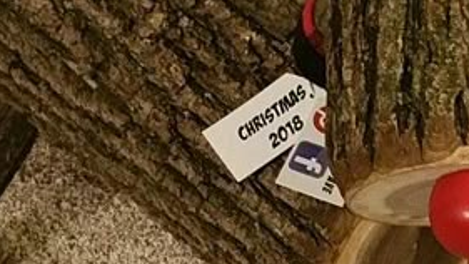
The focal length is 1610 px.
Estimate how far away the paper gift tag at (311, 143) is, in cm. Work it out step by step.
Endpoints: (317, 89), (338, 208)
Real span ~ 7.2 cm
Span in pixels = sqrt((338 - 317)**2 + (208 - 89)**2) = 121 px
Distance from the camera = focal length * real span / span in pixels = 1610 * 7.2 / 121 = 95.8 cm
